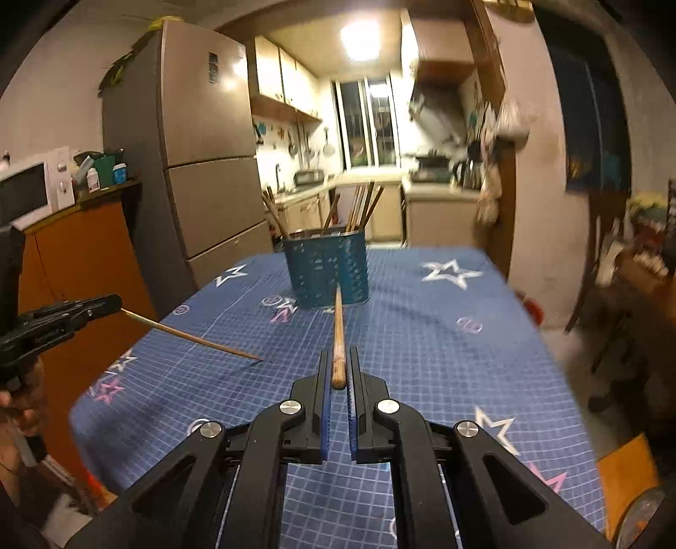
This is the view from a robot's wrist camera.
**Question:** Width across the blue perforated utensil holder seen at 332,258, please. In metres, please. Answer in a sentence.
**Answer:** The true width of the blue perforated utensil holder seen at 332,258 is 0.144 metres.

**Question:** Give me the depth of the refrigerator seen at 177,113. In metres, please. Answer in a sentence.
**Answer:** The refrigerator seen at 177,113 has a depth from the camera of 0.655 metres.

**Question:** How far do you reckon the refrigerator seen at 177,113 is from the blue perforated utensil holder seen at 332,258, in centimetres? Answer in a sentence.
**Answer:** Going straight from the refrigerator seen at 177,113 to the blue perforated utensil holder seen at 332,258 covers 84.5 centimetres.

